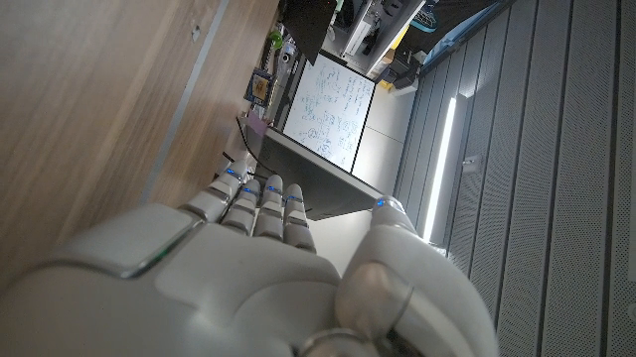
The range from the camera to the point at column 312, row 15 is 30 inches.
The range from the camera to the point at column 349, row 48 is 80 inches.
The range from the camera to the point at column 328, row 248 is 96 inches.
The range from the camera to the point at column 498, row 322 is 49 inches.
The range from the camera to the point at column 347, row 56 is 83 inches.
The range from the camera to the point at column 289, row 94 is 78 inches.
